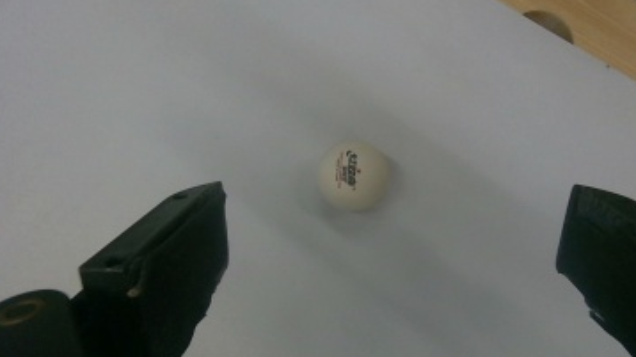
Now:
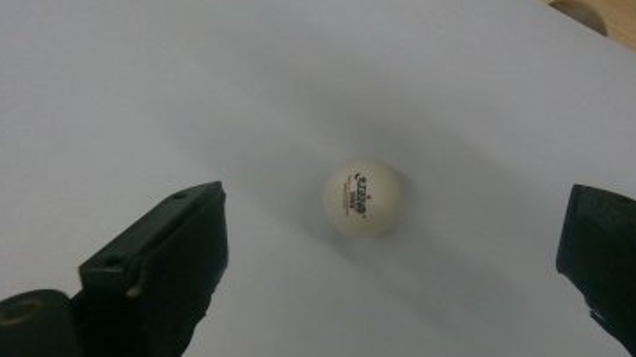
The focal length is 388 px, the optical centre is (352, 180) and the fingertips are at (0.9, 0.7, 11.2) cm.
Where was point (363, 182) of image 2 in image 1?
[354, 158]
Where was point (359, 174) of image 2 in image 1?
[351, 152]
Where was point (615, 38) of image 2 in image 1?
[580, 45]
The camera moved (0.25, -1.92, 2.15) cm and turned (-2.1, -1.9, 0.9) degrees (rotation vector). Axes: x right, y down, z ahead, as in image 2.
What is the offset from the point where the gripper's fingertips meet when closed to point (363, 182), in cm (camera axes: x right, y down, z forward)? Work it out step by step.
In image 1: (354, 158)
Lens distortion: small
Corrected for the turn = (354, 158) rotated by (2.1, 1.9, -0.9) degrees = (366, 144)
Parallax in y = 144 - 182 = -38 px
Pixels from centre = 144 - 180 = -36 px
Depth = (focal length · move down - pixels from centre · move ahead) / parallax = (388 · (-1.92) - (-36) · 2.15) / (-38) = (-744.96 - (-77.4)) / (-38) = -667.56 / (-38) = 17.6 cm
Right of the camera = (x - centre x) · depth / focal length = (363 - 352) · 17.6 / 388 = 0.5 cm
Down from the camera = (y - centre y) · depth / focal length = (182 - 180) · 17.6 / 388 = 0.1 cm
From the fingertips = (right, down, depth) - fingertips = (0.5, 0.1, 17.6) - (0.9, 0.7, 11.2) = (-0.4, -0.6, 6.4) cm
Between the fingers? no
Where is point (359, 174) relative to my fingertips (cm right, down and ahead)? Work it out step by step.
In image 1: (351, 152)
Lens distortion: small
Corrected for the turn = (351, 152) rotated by (2.1, 1.9, -0.9) degrees = (363, 138)
Parallax in y = 138 - 174 = -36 px
Pixels from centre = 138 - 180 = -42 px
Depth = (focal length · move down - pixels from centre · move ahead) / parallax = (388 · (-1.92) - (-42) · 2.15) / (-36) = (-744.96 - (-90.3)) / (-36) = -654.66 / (-36) = 18.2 cm
Right of the camera = (x - centre x) · depth / focal length = (359 - 352) · 18.2 / 388 = 0.3 cm
Down from the camera = (y - centre y) · depth / focal length = (174 - 180) · 18.2 / 388 = -0.3 cm
From the fingertips = (right, down, depth) - fingertips = (0.3, -0.3, 18.2) - (0.9, 0.7, 11.2) = (-0.6, -1.0, 7.0) cm
Between the fingers? no
